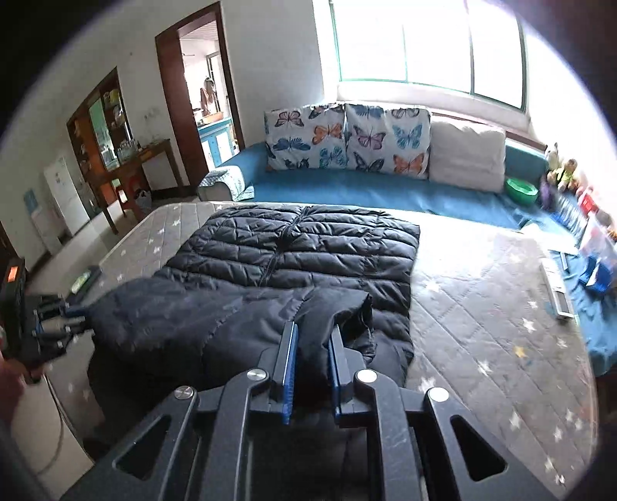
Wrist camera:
1. Is it the plain pale cushion @ column 467, row 158 or the spot at pixel column 301, row 79 that's closer to the camera?
[A] the plain pale cushion @ column 467, row 158 [B] the spot at pixel column 301, row 79
[A]
2. Tell me how far into the scene the dark quilted puffer jacket @ column 293, row 251 sits, measured from the camera.
[A] 0.61 m [B] 0.36 m
[B]
3. If I'm looking through this camera, how far away is the wooden desk @ column 131, row 162?
[A] 2.33 m [B] 1.40 m
[B]
